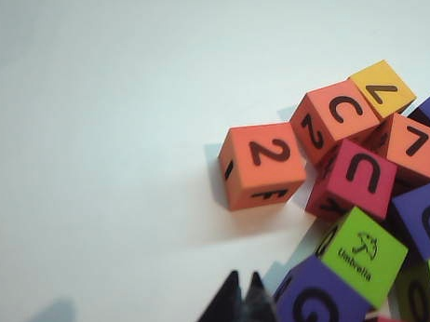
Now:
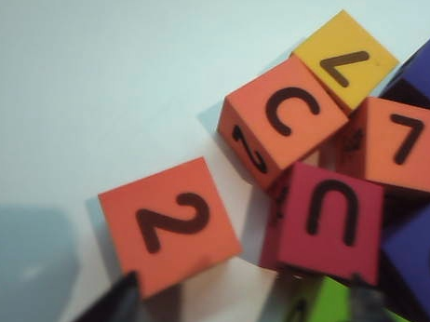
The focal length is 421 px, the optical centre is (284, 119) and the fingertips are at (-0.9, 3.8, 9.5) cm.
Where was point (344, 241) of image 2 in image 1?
[369, 189]
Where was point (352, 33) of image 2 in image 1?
[388, 74]
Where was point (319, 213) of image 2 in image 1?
[355, 170]
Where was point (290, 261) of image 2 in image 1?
[334, 192]
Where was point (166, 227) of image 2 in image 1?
[265, 154]
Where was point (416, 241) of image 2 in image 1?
[415, 202]
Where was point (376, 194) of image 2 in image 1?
[392, 169]
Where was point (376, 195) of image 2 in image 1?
[392, 170]
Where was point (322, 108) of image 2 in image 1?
[364, 112]
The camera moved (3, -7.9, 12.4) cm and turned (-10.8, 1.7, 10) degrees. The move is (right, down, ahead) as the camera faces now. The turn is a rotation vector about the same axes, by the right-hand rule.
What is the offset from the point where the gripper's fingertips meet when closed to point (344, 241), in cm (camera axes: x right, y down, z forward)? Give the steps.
Match in image 1: (369, 189)
Lens distortion: small
Corrected for the turn = (369, 189) rotated by (10.8, -1.7, -10) degrees = (359, 95)
Shift in y = 95 − 241 = -146 px
Pixels from centre = 95 − 119 = -24 px
Depth = (focal length × move down − pixels from centre × move ahead) ÷ shift = (421 × (-7.9) − (-24) × 12.4) ÷ (-146) = (-3325.9 − (-297.6)) ÷ (-146) = -3028.3 ÷ (-146) = 20.7 cm
Right of the camera = (x − centre x) × depth ÷ focal length = (344 − 284) × 20.7 ÷ 421 = 3.0 cm
Down from the camera = (y − centre y) × depth ÷ focal length = (241 − 119) × 20.7 ÷ 421 = 6.0 cm
Offset = (right, down, depth) − fingertips = (3.0, 6.0, 20.7) − (-0.9, 3.8, 9.5) = (3.9, 2.2, 11.2) cm
Between the fingers? no
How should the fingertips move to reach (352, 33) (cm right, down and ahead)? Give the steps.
Match in image 1: (388, 74)
Lens distortion: small
Corrected for the turn = (388, 74) rotated by (10.8, -1.7, -10) degrees = (362, -25)
Shift in y = -25 − 33 = -58 px
Pixels from centre = -25 − 119 = -144 px
Depth = (focal length × move down − pixels from centre × move ahead) ÷ shift = (421 × (-7.9) − (-144) × 12.4) ÷ (-58) = (-3325.9 − (-1785.6)) ÷ (-58) = -1540.3 ÷ (-58) = 26.6 cm
Right of the camera = (x − centre x) × depth ÷ focal length = (352 − 284) × 26.6 ÷ 421 = 4.3 cm
Down from the camera = (y − centre y) × depth ÷ focal length = (33 − 119) × 26.6 ÷ 421 = -5.4 cm
Offset = (right, down, depth) − fingertips = (4.3, -5.4, 26.6) − (-0.9, 3.8, 9.5) = (5.2, -9.2, 17.1) cm
Between the fingers? no
